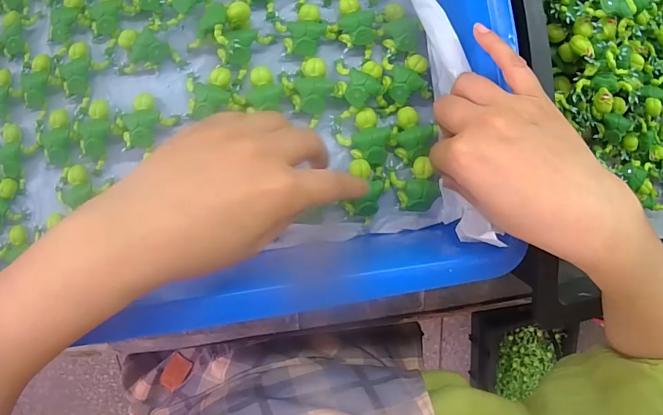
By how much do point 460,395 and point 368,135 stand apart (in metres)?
0.20

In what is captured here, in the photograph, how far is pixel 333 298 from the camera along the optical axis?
0.23m

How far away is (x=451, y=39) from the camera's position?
0.810ft

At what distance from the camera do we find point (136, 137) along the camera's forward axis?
0.26 metres

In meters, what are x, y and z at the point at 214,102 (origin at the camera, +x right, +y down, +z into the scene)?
(-0.078, -0.072, 0.273)

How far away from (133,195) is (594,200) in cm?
21.0

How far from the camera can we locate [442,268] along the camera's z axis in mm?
243

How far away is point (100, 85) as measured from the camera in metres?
0.27

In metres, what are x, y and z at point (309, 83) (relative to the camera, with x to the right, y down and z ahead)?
(-0.015, -0.085, 0.281)

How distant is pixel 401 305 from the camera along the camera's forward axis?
1.129 feet

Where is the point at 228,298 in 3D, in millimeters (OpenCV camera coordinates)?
(-57, 49, 226)

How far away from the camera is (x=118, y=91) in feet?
0.90

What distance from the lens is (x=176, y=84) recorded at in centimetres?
28.3

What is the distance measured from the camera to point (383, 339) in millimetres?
421
